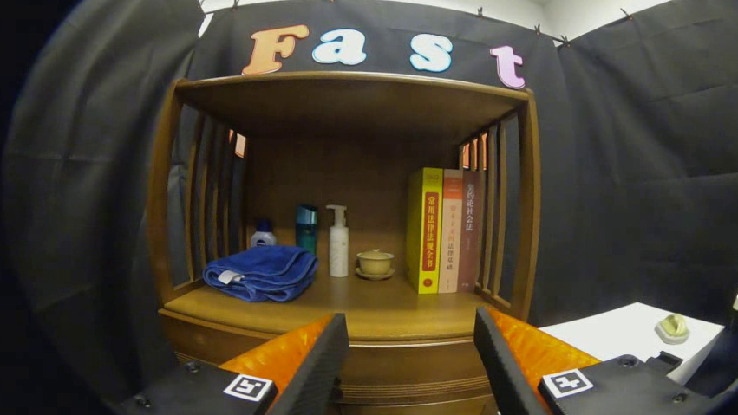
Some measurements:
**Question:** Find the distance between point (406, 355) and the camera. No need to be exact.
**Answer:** The depth is 35 cm.

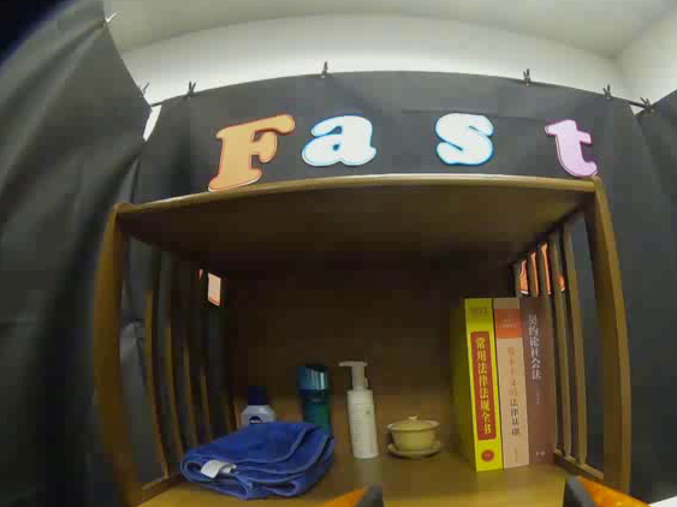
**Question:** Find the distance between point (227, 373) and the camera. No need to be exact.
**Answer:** The depth is 75 cm.

